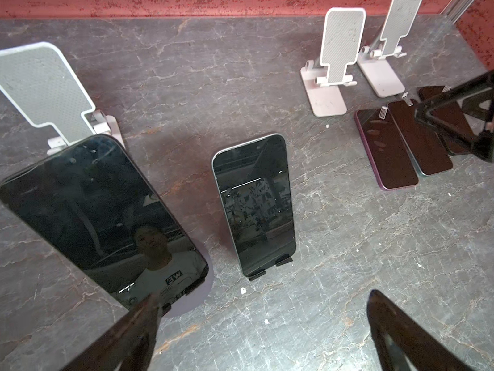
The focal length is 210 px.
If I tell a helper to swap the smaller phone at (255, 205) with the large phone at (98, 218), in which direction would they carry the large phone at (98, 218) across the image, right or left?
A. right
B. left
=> A
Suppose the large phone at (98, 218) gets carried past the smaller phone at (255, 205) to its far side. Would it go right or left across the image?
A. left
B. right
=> B
